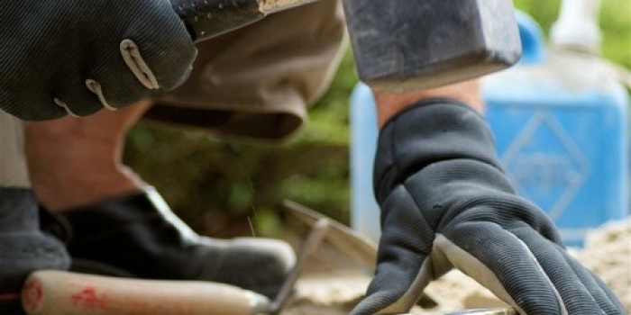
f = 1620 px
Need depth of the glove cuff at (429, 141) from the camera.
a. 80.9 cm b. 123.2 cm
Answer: b. 123.2 cm
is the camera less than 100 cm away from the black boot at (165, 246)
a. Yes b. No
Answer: b. No
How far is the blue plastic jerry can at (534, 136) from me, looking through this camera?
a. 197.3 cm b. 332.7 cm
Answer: a. 197.3 cm
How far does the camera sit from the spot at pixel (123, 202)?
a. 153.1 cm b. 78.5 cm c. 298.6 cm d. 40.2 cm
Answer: a. 153.1 cm
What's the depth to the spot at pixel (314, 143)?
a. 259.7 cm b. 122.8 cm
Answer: a. 259.7 cm
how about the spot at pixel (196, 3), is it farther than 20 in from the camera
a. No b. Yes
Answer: b. Yes
